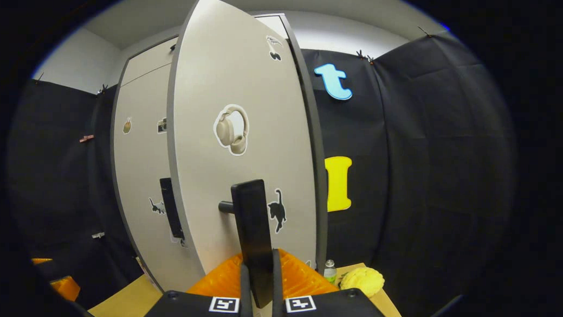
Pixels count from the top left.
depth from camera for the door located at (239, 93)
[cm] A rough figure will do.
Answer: The depth is 17 centimetres.
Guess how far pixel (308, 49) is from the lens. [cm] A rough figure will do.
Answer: Roughly 94 centimetres.
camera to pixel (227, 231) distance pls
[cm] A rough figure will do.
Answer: That's 13 centimetres.
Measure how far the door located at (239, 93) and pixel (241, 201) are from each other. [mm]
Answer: Around 131 millimetres, point to point.
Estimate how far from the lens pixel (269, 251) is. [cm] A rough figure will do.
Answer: Around 13 centimetres.
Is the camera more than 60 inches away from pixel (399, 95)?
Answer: no
